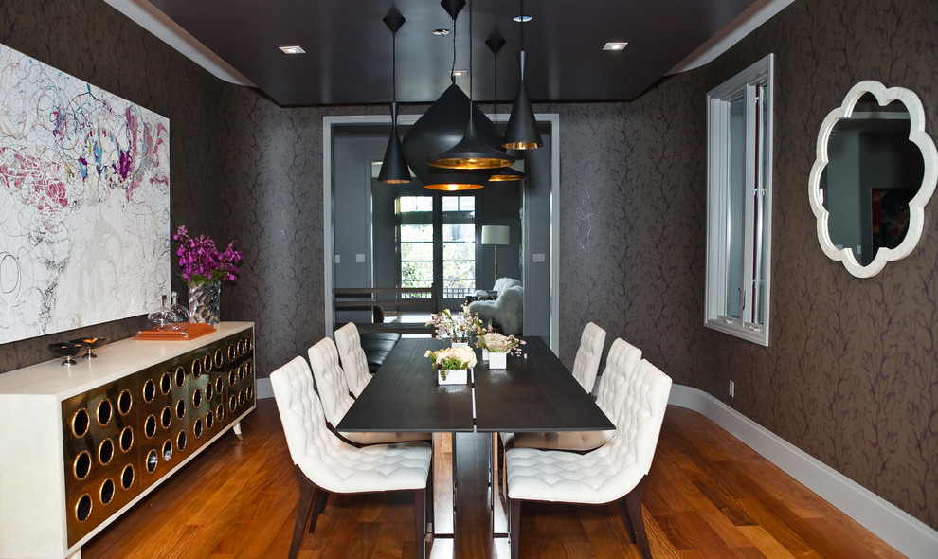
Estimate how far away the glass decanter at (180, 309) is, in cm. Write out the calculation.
Edges: (172, 291), (185, 322)
Real span ≈ 22.2 cm
Span in pixels = √((185 - 172)² + (322 - 291)²) = 34 px
Focal length ≈ 590 px
Distance from the camera = focal length · real span / span in pixels = 590 · 22.2 / 34 = 385.2 cm
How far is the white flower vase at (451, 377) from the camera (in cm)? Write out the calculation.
Edges: (437, 377), (468, 376)
Real span ≈ 15.4 cm
Span in pixels = √((468 - 437)² + (377 - 376)²) = 31 px
Distance from the camera = focal length · real span / span in pixels = 590 · 15.4 / 31 = 293.1 cm
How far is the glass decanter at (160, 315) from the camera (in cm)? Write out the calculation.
Edges: (162, 295), (170, 324)
Real span ≈ 18.8 cm
Span in pixels = √((170 - 162)² + (324 - 295)²) = 30 px
Distance from the camera = focal length · real span / span in pixels = 590 · 18.8 / 30 = 369.7 cm
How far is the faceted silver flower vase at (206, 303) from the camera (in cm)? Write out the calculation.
Edges: (212, 282), (212, 325)
Real span ≈ 30.6 cm
Span in pixels = 325 - 282 = 43 px
Distance from the camera = focal length · real span / span in pixels = 590 · 30.6 / 43 = 419.9 cm
